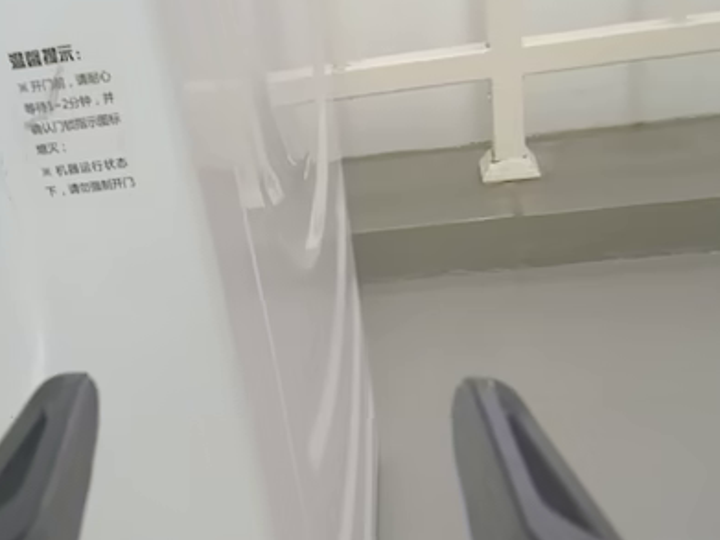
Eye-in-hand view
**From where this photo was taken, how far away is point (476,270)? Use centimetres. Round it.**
Maybe 98 cm.

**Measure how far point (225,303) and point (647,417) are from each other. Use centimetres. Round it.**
The distance is about 58 cm.

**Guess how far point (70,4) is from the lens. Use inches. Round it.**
Looks like 9 in.

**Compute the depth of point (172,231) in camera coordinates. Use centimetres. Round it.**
Point (172,231) sits about 25 cm away.

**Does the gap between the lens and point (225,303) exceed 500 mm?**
No

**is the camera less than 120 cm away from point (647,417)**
Yes

